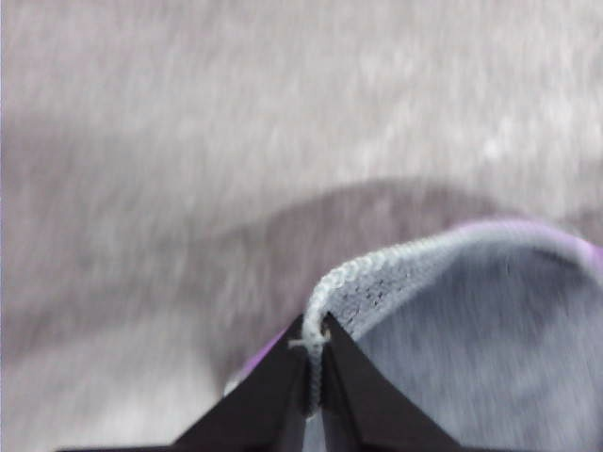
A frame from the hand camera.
Looking at this photo, would you say pixel x=441, y=109 is nearer to the camera than pixel x=26, y=329?
no
Checking: how far is pixel x=524, y=399 from my camera right now? Tell me briefly.
About 21.0 centimetres from the camera.
So how far away from us is pixel x=275, y=72 in this picture? Tell me briefly.
Looks like 13.9 centimetres.
Please report the distance between the lens and pixel x=109, y=370. Answer in a sentence.
Its depth is about 11.4 centimetres.
Is pixel x=235, y=400 more remote from the camera than pixel x=590, y=203?
no
Please determine how far apart pixel x=235, y=400 and pixel x=590, y=203 are. Tell me briefly.
About 24.6 centimetres, straight-line.
